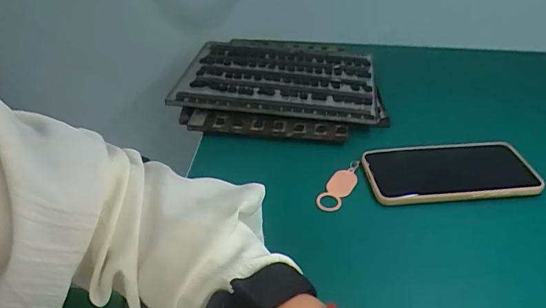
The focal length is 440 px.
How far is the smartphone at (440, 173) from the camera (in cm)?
44.1
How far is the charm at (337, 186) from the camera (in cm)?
43.3
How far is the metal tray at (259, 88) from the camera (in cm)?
57.7
